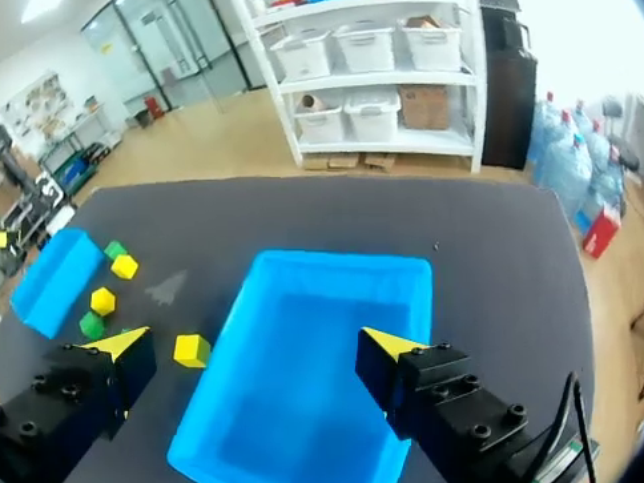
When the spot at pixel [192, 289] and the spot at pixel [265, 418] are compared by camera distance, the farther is the spot at pixel [192, 289].
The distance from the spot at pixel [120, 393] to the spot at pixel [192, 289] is thirty-three centimetres.
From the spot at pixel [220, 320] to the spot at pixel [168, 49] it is four hundred nine centimetres.
